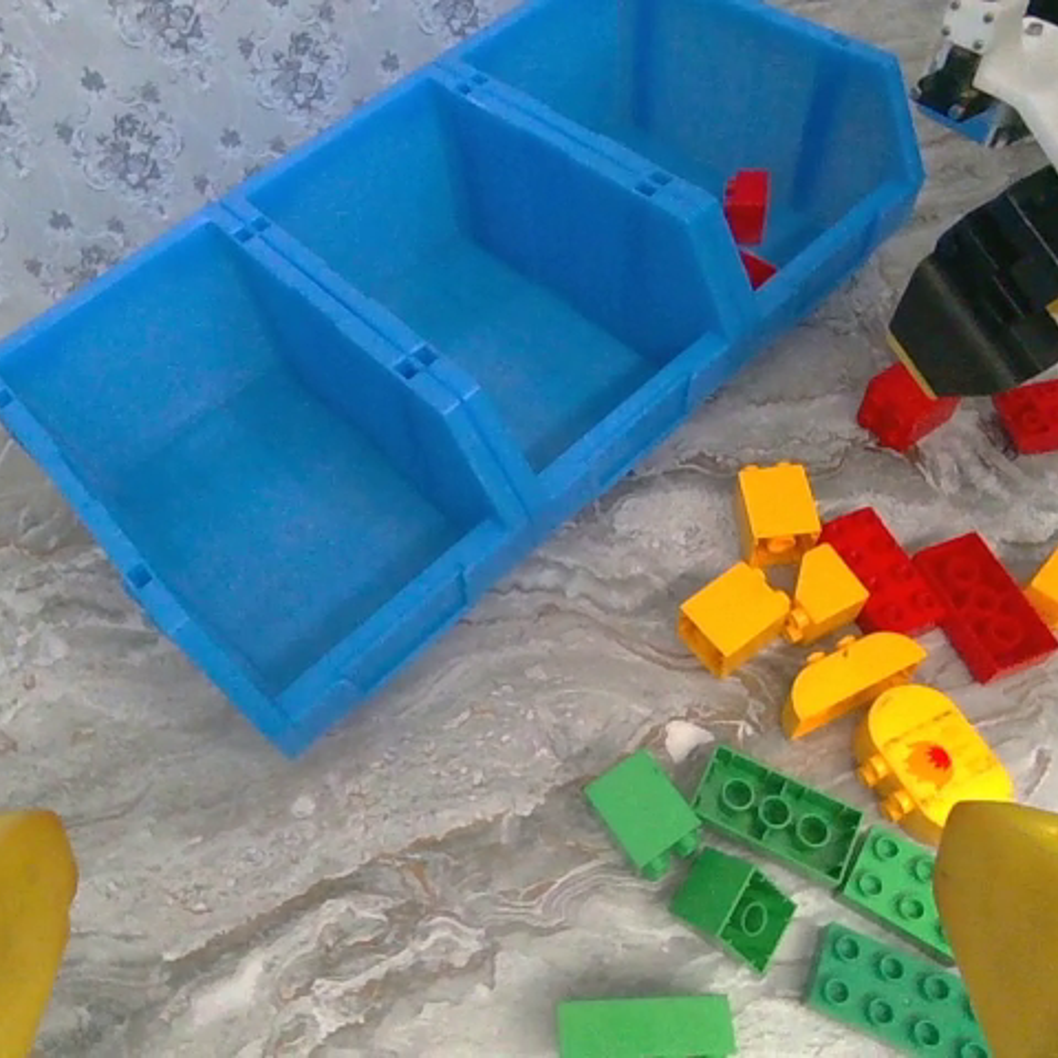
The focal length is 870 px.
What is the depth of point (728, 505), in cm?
45.3
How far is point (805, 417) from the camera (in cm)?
47.4
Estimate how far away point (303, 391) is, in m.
0.522
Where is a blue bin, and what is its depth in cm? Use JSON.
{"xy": [331, 402], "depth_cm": 50.2}
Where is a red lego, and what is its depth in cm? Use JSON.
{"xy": [992, 627], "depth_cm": 38.4}
